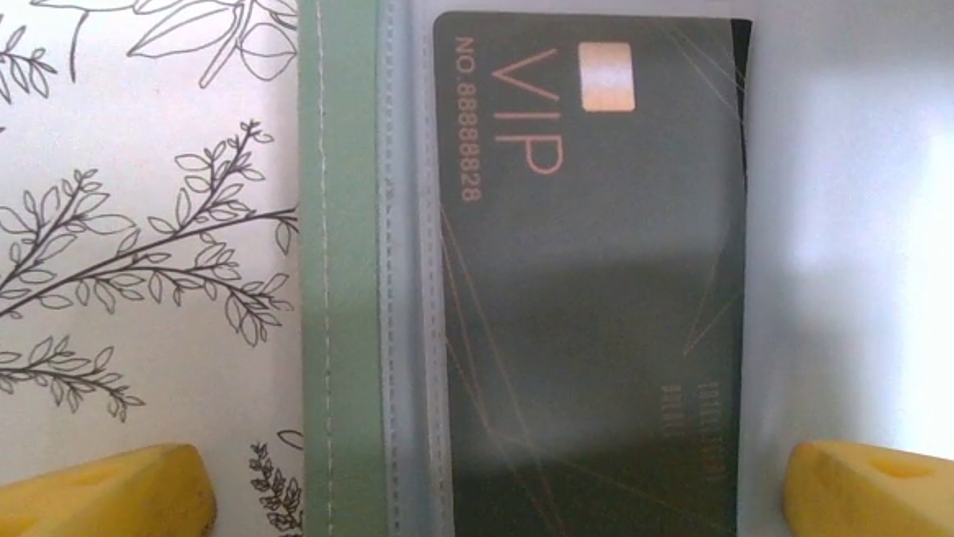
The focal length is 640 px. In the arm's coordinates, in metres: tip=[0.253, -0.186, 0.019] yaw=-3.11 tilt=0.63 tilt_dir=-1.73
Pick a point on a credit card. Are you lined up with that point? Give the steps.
Credit card: at (591, 133)
Where the gripper would land, going straight down: (516, 466)
Offset right in the image ≈ 0.012 m
Offset up in the image ≈ 0.050 m
Image right, in the arm's axes = (cos(yaw), sin(yaw)) = (cos(-3.11), sin(-3.11)) = (-1.000, -0.032)
Image up, in the arm's axes = (-sin(yaw), cos(yaw)) = (0.032, -1.000)
Move = offset right × image right + offset up × image up = 0.012 × (-1.000, -0.032) + 0.050 × (0.032, -1.000) = (-0.010, -0.050) m
New position = tip + move = (0.253, -0.186) + (-0.010, -0.050) = (0.243, -0.236) m
Distance to move = √((-0.010)² + (-0.050)²) = 0.051 m
Lined up (within 0.02 m)? 0.051 ≥ 0.02, so no
